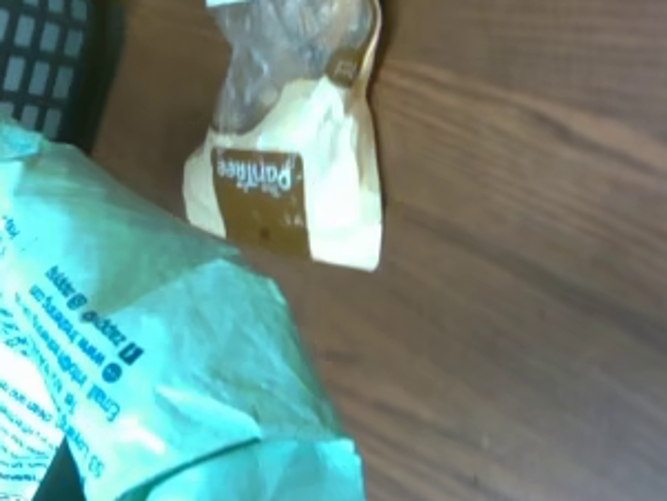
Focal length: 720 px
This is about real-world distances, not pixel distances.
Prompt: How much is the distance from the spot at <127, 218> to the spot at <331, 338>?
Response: The direct distance between the spot at <127, 218> and the spot at <331, 338> works out to 13.8 inches.

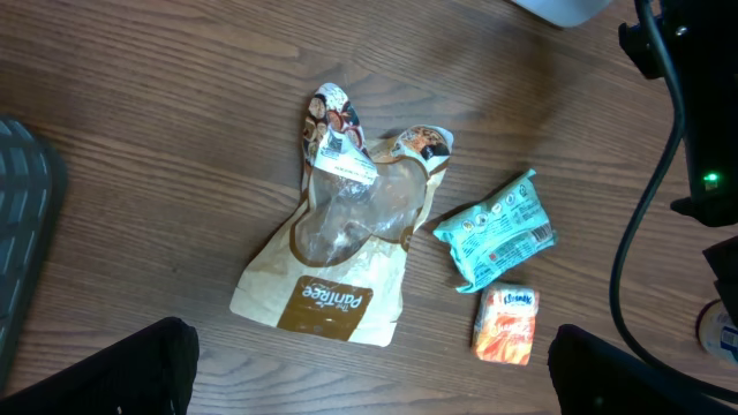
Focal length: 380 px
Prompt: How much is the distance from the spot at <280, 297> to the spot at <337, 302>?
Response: The direct distance between the spot at <280, 297> and the spot at <337, 302> works out to 1.9 inches.

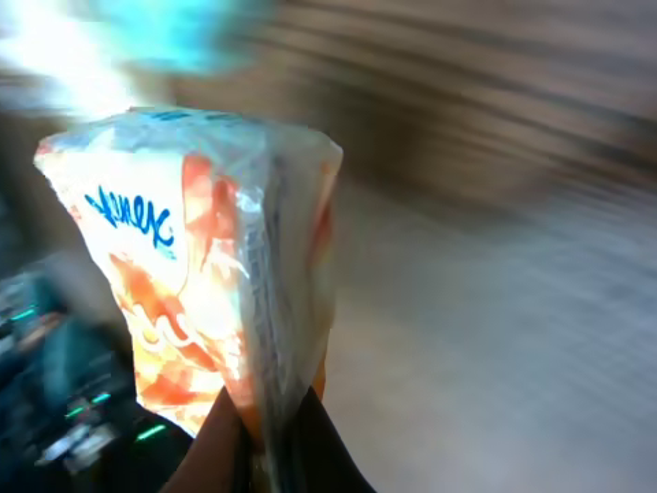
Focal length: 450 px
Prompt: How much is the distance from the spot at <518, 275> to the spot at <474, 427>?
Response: The direct distance between the spot at <518, 275> and the spot at <474, 427> works out to 2.3 inches.

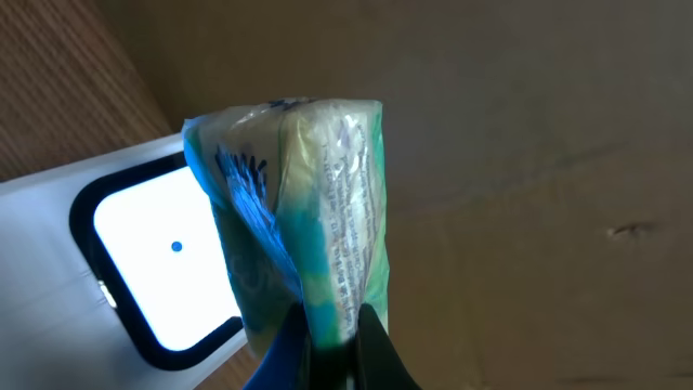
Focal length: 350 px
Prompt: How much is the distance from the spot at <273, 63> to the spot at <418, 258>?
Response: The direct distance between the spot at <273, 63> and the spot at <418, 258> works out to 5.7 inches.

